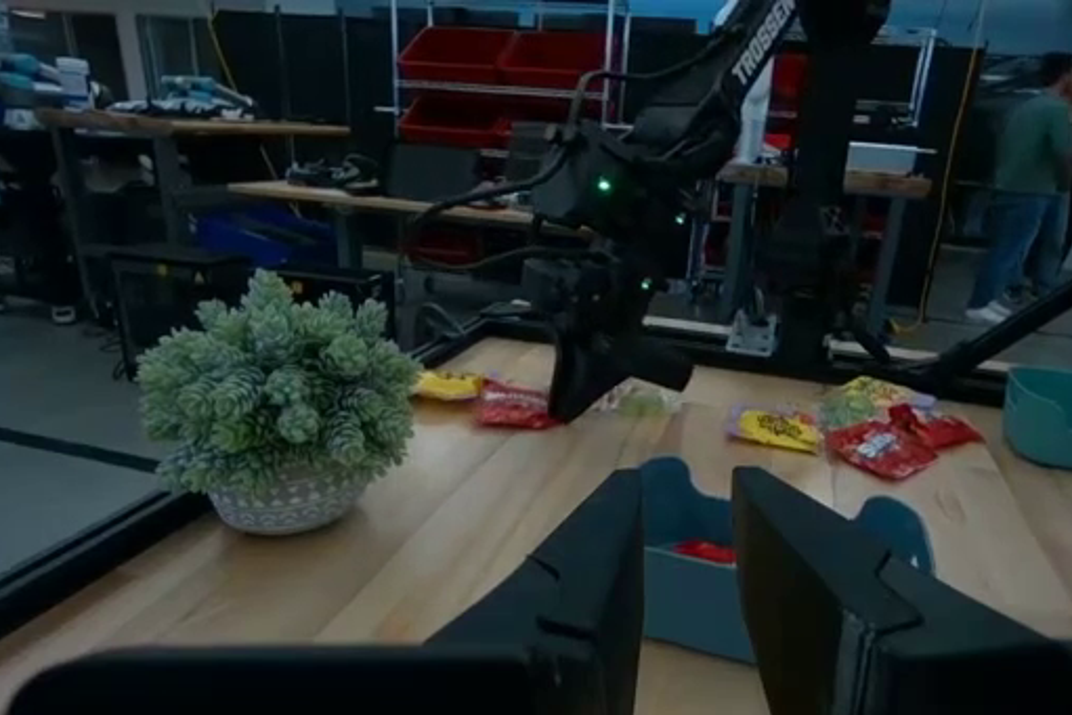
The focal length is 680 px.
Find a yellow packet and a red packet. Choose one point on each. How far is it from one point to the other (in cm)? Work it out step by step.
Yellow packet: at (770, 428), depth ~ 59.0 cm
Red packet: at (873, 447), depth ~ 56.5 cm
Difference in the image plane ~ 8.2 cm
Depth difference = 59.0 - 56.5 = 2.5 cm
Total distance = sqrt(difference in the image plane**2 + depth difference**2) = sqrt(8.2**2 + 2.5**2) = 8.6 cm
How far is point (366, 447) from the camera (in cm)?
36.9
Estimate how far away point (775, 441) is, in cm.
56.9
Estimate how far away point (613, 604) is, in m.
0.066
